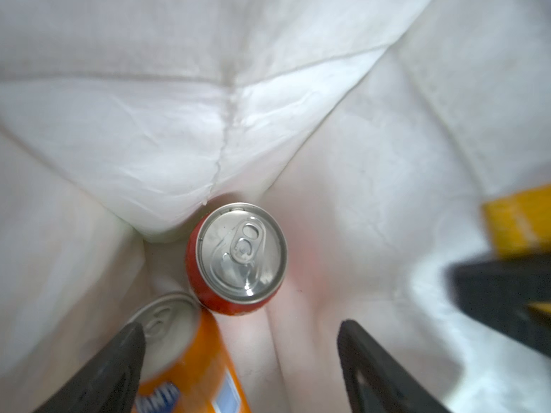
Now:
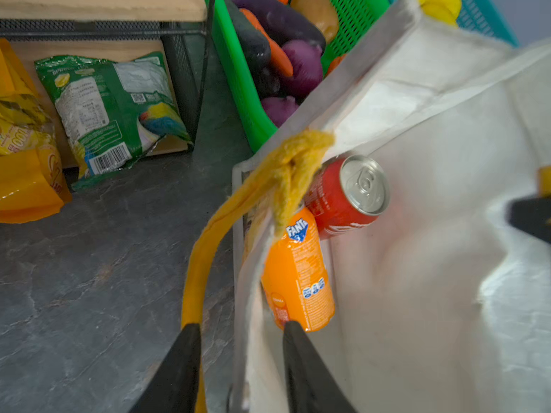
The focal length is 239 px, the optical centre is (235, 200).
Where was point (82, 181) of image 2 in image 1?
out of view
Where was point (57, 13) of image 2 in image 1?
out of view
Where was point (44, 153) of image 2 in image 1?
out of view
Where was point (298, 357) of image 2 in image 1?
on the gripper
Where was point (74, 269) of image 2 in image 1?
out of view
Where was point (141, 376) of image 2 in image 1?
out of view
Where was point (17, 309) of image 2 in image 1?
out of view
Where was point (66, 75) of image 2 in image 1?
out of view
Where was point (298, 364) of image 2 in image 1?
on the gripper
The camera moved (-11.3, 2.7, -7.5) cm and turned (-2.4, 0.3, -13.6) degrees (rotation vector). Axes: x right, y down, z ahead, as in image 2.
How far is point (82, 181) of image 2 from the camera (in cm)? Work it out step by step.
Same point in image 1: out of view, so can't triangulate
Estimated depth: about 21.6 cm
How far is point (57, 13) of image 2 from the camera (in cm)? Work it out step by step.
Same point in image 1: out of view, so can't triangulate
Estimated depth: about 12.7 cm
